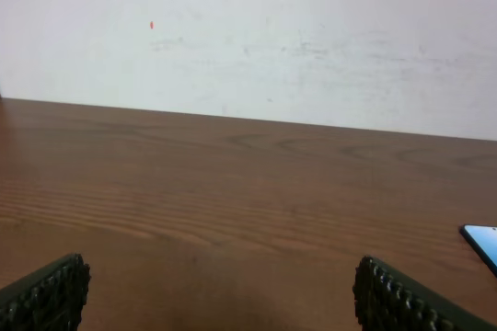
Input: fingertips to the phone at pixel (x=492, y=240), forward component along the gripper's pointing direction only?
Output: 197 mm forward.
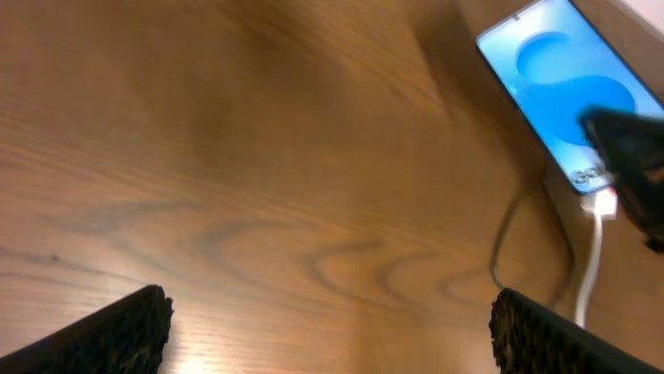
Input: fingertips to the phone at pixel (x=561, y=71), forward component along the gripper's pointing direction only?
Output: 194 mm forward.
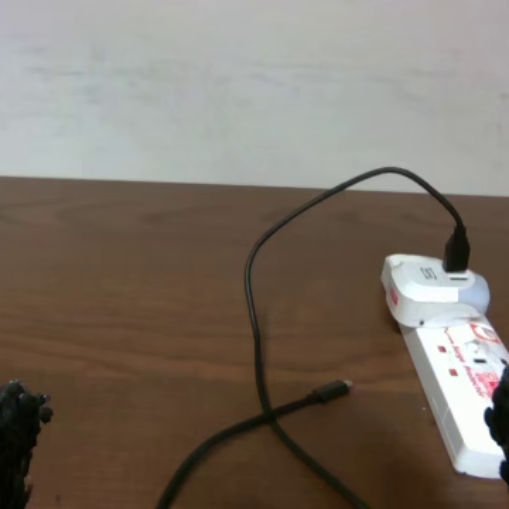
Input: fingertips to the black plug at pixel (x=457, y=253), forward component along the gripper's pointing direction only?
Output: 235 mm forward.
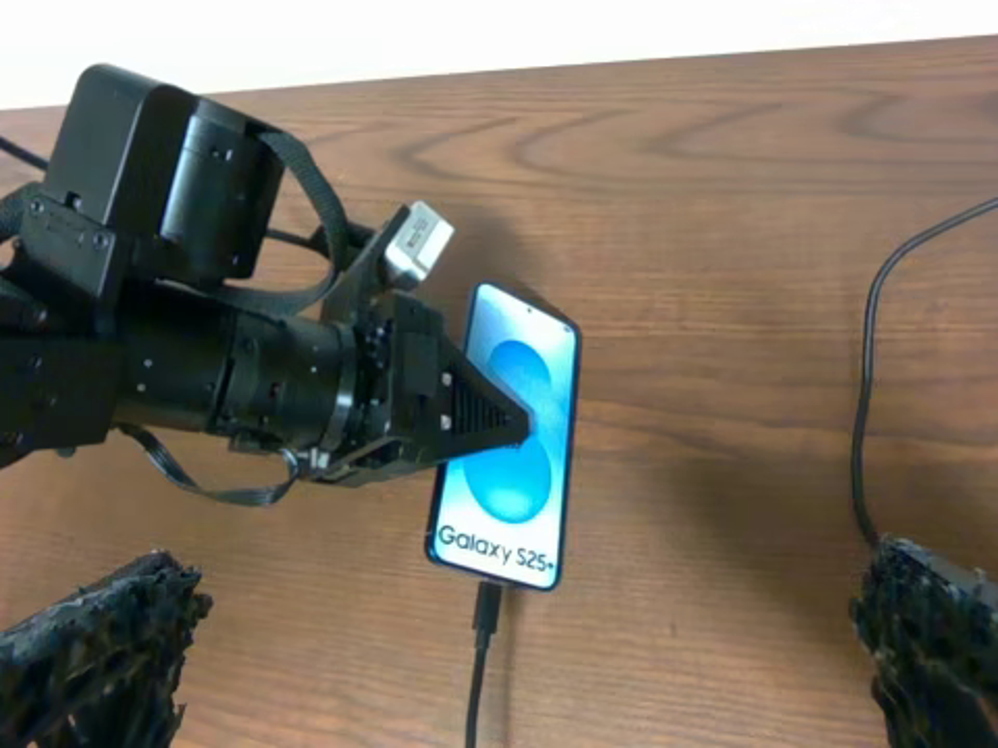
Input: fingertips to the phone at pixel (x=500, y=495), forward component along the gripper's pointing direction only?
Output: 206 mm forward.
